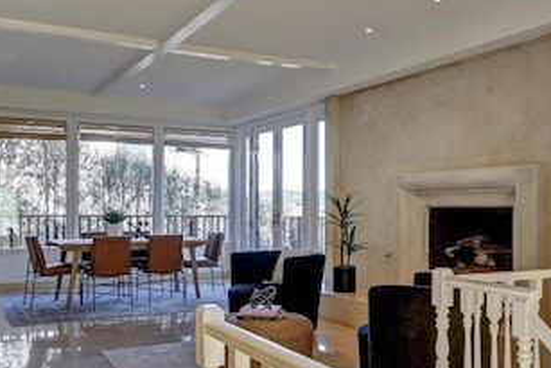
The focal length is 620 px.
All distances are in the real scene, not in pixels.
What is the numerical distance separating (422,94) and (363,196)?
135 cm

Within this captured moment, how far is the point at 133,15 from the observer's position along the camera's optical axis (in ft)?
16.9

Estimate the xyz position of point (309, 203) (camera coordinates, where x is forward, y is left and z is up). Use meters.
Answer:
(7.58, -0.43, -0.25)

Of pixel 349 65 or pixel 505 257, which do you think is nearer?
pixel 505 257

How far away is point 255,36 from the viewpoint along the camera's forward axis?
18.9ft

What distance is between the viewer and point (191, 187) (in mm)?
9911

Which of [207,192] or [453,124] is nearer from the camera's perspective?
[453,124]

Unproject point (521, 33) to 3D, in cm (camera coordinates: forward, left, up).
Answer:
(442, -176, 107)

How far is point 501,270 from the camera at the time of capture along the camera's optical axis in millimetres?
5163

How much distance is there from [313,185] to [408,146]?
1845 mm

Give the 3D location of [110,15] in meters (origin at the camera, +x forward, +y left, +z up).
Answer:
(5.16, 1.31, 1.34)

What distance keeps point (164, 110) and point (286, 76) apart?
2451 mm

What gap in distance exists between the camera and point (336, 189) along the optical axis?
22.9 ft

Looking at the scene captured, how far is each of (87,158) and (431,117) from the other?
18.0 ft

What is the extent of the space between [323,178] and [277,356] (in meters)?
6.09

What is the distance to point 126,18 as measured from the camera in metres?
5.25

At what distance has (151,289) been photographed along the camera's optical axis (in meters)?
8.87

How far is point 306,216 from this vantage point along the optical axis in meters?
7.68

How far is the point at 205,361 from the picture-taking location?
1.65 meters

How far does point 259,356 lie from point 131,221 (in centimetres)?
824

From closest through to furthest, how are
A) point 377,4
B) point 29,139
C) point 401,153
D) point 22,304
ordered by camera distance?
1. point 377,4
2. point 401,153
3. point 22,304
4. point 29,139

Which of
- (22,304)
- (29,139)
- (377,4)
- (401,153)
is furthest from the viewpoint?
(29,139)

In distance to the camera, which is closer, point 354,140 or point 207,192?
point 354,140
